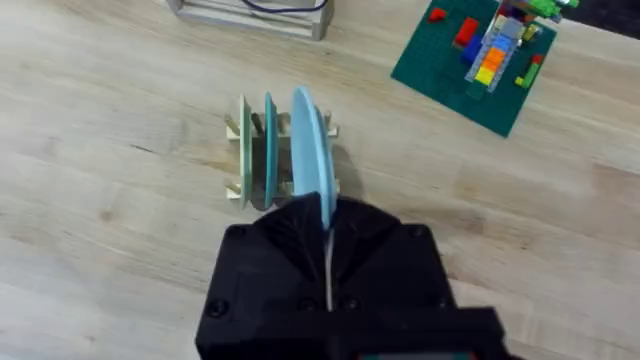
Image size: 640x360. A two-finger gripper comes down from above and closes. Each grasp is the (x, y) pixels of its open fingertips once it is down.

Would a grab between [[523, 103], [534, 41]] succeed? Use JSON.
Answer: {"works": false, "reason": "blocked"}

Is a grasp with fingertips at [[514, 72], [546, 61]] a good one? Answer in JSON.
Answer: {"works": false, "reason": "slips"}

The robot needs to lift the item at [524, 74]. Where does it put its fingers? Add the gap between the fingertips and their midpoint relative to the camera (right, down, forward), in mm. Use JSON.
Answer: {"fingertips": [[515, 63], [538, 77]], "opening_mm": 34, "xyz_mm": [253, -130, 456]}

